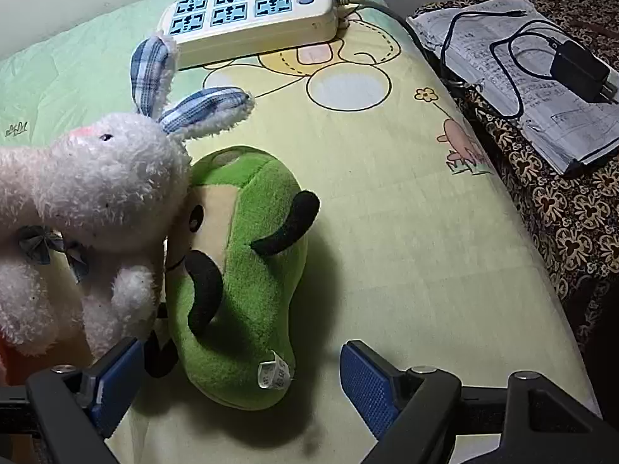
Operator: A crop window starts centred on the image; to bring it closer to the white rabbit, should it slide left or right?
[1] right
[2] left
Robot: 2
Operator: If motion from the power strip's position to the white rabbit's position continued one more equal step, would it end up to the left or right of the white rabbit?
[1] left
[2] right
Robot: 1
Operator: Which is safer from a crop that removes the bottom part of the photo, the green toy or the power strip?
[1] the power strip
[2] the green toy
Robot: 1
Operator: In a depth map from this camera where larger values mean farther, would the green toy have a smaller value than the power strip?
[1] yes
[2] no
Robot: 1
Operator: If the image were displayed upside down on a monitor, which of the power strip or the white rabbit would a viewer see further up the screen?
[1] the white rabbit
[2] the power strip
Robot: 1
